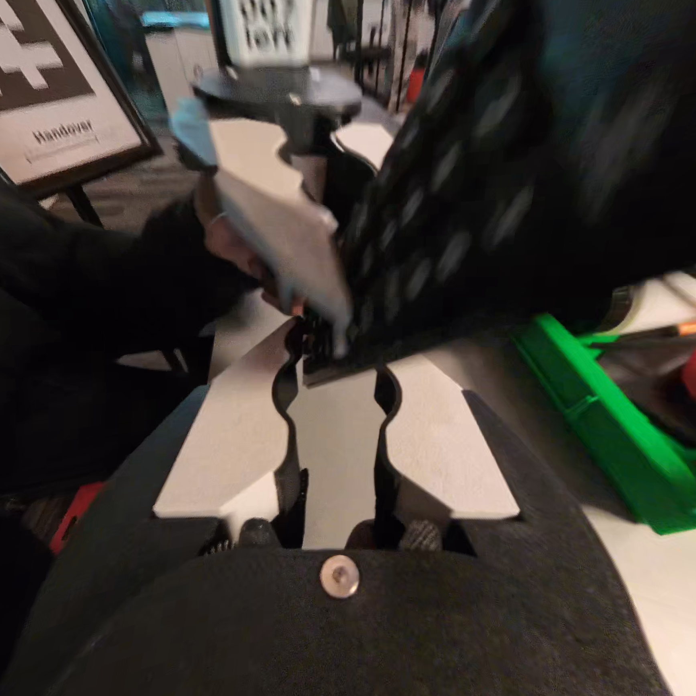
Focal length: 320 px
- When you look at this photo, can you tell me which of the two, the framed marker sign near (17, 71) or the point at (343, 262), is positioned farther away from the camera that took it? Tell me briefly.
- the framed marker sign near (17, 71)
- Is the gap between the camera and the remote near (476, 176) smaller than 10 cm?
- Yes
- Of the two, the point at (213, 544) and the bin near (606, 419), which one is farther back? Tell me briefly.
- It's the bin near (606, 419).
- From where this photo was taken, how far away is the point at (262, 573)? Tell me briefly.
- About 5.0 cm from the camera.
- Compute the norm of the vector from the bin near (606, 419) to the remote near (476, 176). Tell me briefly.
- It's about 17.9 cm.
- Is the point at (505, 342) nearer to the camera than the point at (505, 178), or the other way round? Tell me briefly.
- The point at (505, 178) is closest.
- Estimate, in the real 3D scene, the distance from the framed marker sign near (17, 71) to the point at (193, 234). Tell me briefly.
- Around 40.3 cm.
